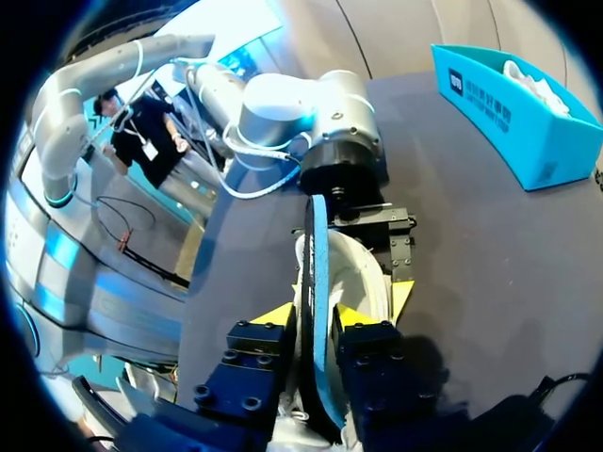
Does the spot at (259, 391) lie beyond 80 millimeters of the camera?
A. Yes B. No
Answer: B
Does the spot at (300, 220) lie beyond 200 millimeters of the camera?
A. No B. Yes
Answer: B
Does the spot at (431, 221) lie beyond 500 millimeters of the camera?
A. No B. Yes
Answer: A
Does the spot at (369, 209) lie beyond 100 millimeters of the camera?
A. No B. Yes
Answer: B
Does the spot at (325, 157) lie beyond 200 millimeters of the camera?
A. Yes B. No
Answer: B
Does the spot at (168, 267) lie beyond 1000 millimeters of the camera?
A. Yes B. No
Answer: A
